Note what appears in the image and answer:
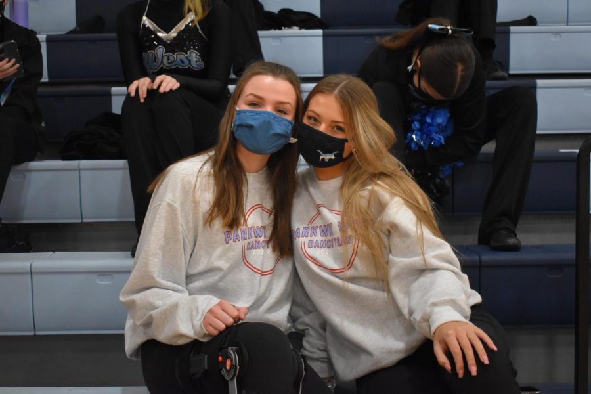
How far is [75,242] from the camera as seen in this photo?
230 centimetres

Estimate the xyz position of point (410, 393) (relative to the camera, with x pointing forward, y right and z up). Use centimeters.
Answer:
(136, 24, -41)

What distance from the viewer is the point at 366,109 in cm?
151

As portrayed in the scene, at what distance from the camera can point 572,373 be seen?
2004 mm

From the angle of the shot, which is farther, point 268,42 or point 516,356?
point 268,42

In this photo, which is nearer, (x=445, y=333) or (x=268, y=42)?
(x=445, y=333)

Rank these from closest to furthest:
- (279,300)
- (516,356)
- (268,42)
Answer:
(279,300) → (516,356) → (268,42)

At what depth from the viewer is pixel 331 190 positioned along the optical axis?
5.01 feet

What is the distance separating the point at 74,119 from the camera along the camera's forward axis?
2.61 metres

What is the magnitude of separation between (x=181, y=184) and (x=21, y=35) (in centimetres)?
149

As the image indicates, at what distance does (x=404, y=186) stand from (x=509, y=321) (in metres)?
0.72

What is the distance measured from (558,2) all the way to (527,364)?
2.05m

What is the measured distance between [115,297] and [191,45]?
89cm

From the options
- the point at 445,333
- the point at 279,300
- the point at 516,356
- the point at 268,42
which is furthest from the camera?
the point at 268,42

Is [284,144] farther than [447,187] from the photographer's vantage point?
No

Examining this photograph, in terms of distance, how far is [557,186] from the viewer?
7.44 ft

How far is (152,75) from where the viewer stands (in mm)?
2129

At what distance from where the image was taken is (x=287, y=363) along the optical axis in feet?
4.02

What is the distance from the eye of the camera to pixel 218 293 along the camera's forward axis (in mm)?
1456

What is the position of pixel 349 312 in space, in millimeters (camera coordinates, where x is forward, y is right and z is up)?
(1456, 120, -260)

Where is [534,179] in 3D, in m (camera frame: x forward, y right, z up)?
(2.27, 0.83, 0.06)

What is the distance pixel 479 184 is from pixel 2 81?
5.85 ft

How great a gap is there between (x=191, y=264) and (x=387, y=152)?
53cm
